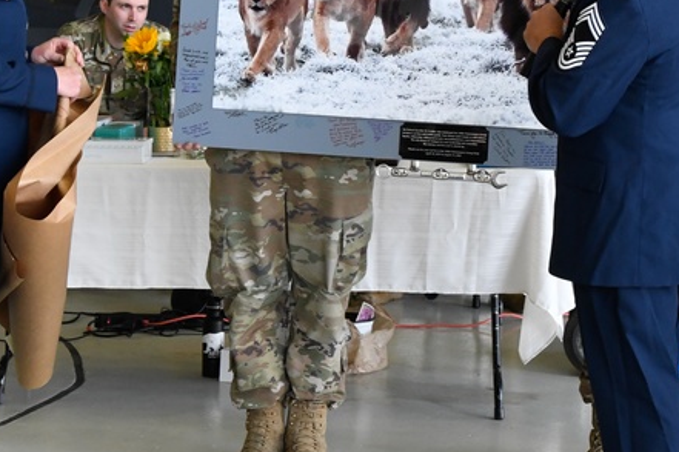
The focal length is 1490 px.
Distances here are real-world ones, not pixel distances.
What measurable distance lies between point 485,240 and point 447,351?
0.89 m

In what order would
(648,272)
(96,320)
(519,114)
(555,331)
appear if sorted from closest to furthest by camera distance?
1. (648,272)
2. (519,114)
3. (555,331)
4. (96,320)

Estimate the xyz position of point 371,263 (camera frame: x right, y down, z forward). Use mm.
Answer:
(101, 116, 4648)

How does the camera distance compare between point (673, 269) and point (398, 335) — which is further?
point (398, 335)

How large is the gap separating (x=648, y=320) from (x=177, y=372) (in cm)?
234

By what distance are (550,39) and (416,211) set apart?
178cm

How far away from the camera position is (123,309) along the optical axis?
19.3 ft

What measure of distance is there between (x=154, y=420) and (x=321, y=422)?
688mm

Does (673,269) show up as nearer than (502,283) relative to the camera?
Yes

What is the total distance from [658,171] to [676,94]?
15 centimetres

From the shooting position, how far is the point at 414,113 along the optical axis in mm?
3782

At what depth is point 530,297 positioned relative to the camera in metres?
4.55

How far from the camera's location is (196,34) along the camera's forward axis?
12.7 ft

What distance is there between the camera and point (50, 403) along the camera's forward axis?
177 inches

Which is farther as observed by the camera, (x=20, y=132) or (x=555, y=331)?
(x=555, y=331)

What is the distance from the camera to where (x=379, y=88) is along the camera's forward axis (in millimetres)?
3810

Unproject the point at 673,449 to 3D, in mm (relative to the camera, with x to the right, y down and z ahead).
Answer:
(649, 434, 2908)

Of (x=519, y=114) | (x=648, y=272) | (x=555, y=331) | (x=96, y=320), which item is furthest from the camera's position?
(x=96, y=320)

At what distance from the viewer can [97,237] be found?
465cm

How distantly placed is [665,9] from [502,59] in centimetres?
109

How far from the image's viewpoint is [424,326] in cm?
576

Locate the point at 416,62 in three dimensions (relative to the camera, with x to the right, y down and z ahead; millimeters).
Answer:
(200, -425, 3842)

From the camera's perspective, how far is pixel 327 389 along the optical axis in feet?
12.6
